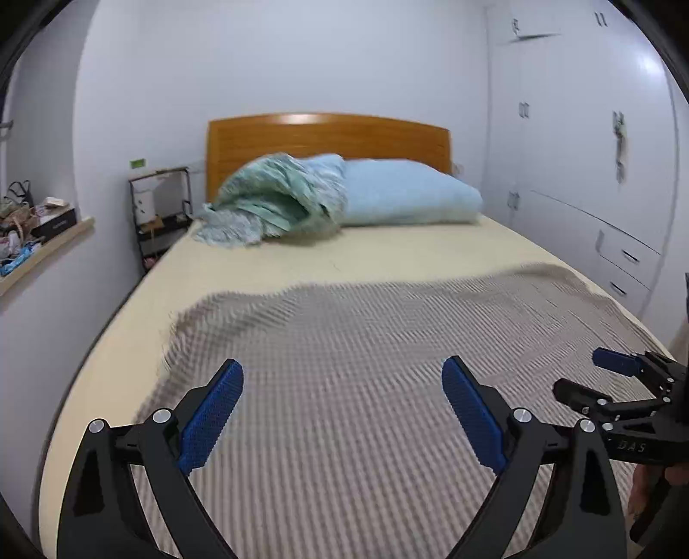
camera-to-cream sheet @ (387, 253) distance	88.0 centimeters
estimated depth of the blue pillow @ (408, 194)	114.1 centimeters
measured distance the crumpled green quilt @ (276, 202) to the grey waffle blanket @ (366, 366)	67.5 centimeters
